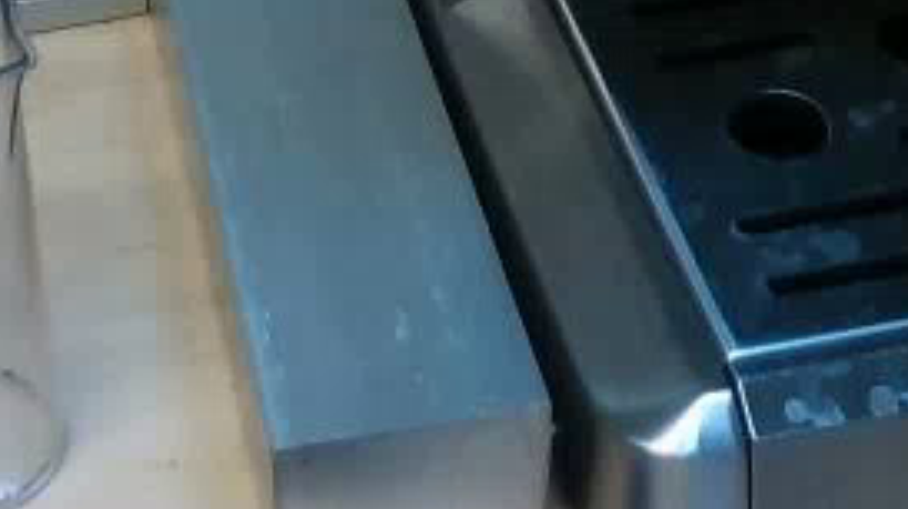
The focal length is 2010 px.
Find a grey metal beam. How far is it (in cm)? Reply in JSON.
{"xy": [397, 387], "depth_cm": 36.0}
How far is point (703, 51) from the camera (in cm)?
40.4
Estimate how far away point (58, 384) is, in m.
0.412
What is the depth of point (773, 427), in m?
0.348
